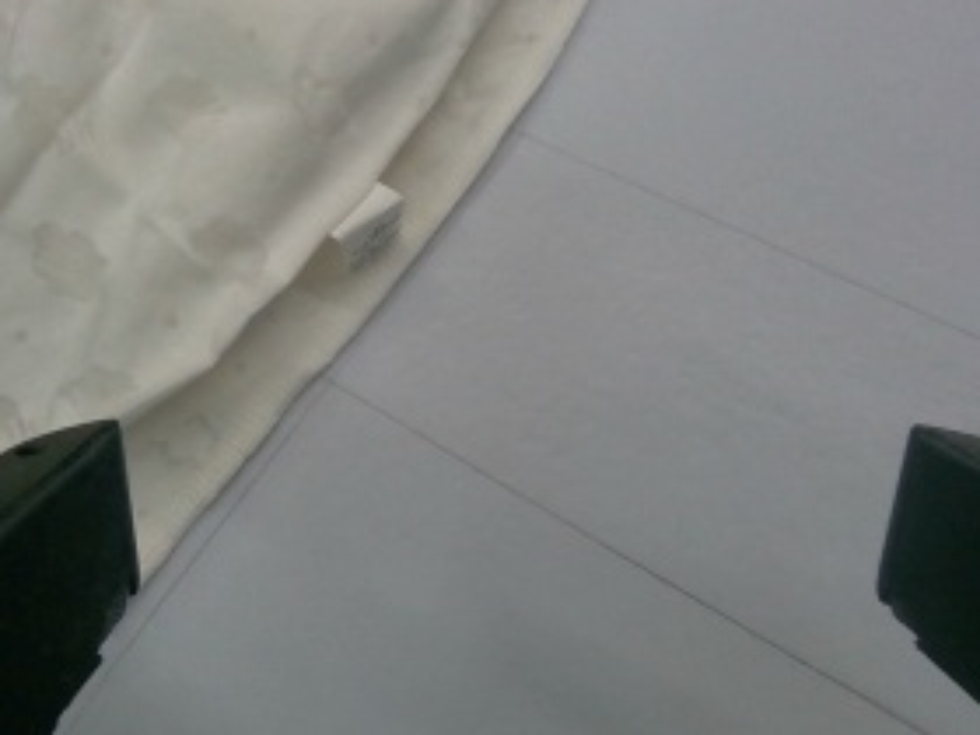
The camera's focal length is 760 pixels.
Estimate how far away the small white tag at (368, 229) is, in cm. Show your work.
Physical span ≈ 1.9 cm
Edges: (343, 255), (400, 198)
Span in pixels = √((400 - 343)² + (255 - 198)²) = 81 px
Depth = focal length × physical span / span in pixels = 760 × 1.9 / 81 = 17.8 cm
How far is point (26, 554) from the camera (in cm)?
7.1
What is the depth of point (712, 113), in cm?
21.5
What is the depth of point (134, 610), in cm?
16.8
